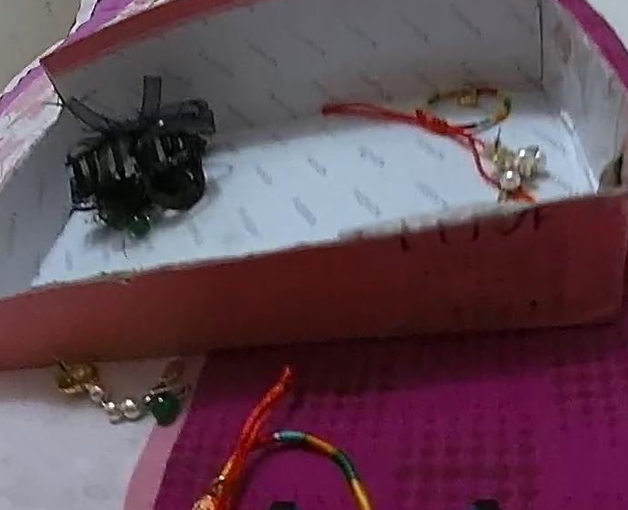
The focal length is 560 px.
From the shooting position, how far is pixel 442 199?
210 mm

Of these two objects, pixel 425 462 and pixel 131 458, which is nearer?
pixel 425 462

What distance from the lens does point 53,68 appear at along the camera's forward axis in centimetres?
28.8

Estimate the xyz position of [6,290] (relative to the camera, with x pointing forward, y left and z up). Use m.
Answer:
(0.252, 0.156, -0.010)

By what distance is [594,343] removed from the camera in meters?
0.143

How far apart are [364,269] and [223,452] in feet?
0.221

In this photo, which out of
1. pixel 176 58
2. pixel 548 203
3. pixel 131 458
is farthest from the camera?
pixel 176 58

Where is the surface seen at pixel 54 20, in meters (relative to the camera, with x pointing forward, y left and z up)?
(2.046, 1.106, 1.050)

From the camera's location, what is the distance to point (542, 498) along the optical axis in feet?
0.374

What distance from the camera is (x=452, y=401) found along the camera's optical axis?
144mm

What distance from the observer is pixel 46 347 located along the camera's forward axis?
20.0cm

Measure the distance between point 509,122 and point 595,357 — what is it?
13.5 centimetres

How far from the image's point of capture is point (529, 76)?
25.6 centimetres

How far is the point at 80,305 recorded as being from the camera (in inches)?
6.87

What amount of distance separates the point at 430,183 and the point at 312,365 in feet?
0.306

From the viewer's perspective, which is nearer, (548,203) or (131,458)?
(548,203)

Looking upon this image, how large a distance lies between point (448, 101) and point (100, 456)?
22.1cm

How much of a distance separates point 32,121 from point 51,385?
38.5cm

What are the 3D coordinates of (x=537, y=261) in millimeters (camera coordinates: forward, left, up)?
(137, -58, 0)

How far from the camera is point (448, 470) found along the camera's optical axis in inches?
5.05

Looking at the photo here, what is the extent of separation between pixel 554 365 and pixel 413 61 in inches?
7.11

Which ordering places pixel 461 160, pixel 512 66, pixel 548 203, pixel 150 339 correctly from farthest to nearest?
pixel 512 66, pixel 461 160, pixel 150 339, pixel 548 203

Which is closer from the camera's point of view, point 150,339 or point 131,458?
point 131,458
